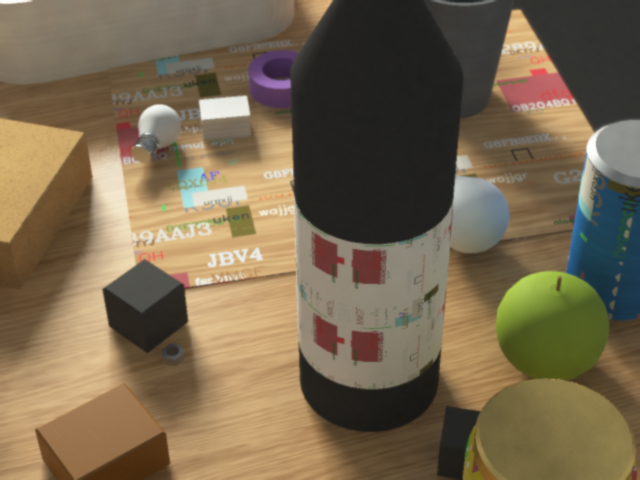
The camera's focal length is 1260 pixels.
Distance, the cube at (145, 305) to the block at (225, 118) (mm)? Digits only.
220
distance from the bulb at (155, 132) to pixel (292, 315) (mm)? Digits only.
199
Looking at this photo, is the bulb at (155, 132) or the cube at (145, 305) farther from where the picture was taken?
bulb
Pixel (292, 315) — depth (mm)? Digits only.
837
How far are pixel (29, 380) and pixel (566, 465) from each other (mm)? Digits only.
352
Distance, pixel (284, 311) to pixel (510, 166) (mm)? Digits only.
224
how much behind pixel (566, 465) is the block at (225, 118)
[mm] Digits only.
338
